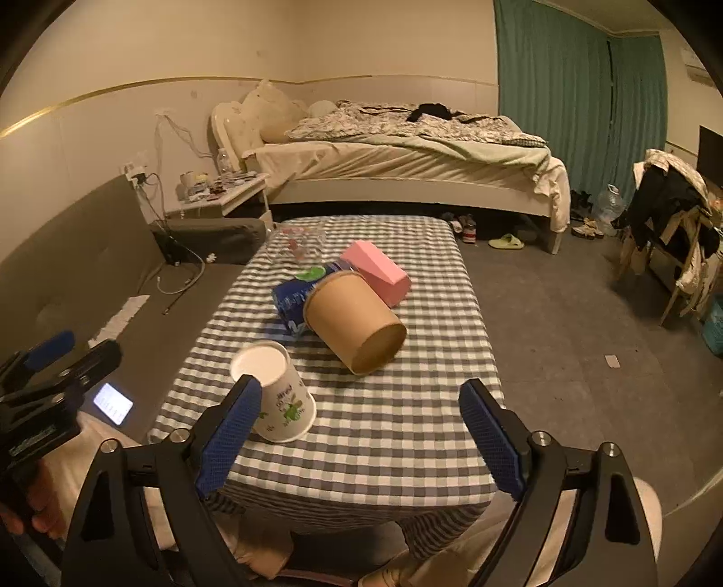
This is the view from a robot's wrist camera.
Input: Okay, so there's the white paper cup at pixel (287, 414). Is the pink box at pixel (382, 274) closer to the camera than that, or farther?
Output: Farther.
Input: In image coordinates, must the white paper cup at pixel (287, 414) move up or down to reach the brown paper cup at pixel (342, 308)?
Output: Up.
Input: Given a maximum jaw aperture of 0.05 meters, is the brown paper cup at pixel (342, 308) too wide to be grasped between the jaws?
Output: Yes.
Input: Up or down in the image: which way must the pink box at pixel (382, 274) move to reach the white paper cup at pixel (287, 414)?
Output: Down.
